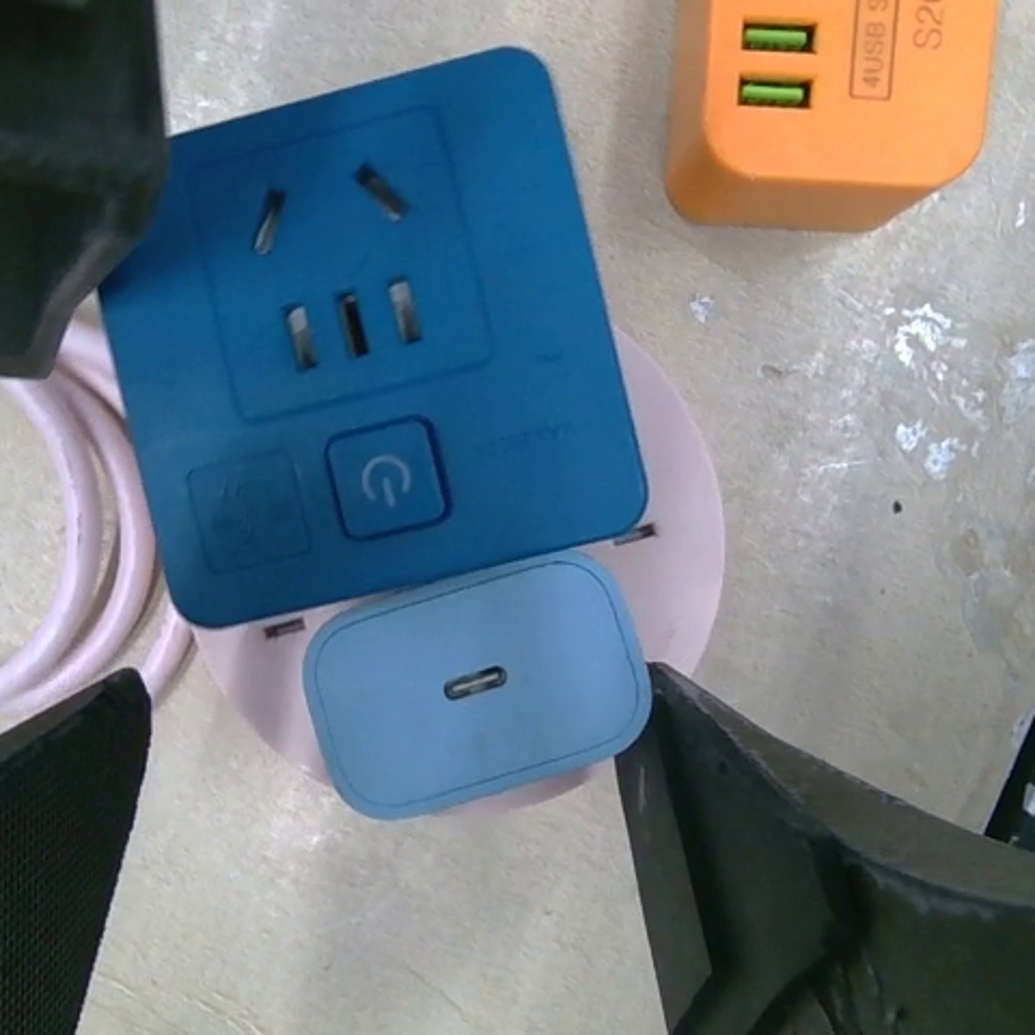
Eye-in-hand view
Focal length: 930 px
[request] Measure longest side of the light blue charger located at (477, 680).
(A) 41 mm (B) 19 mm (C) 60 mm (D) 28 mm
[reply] (A)
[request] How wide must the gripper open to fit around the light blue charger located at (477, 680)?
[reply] 27 mm.
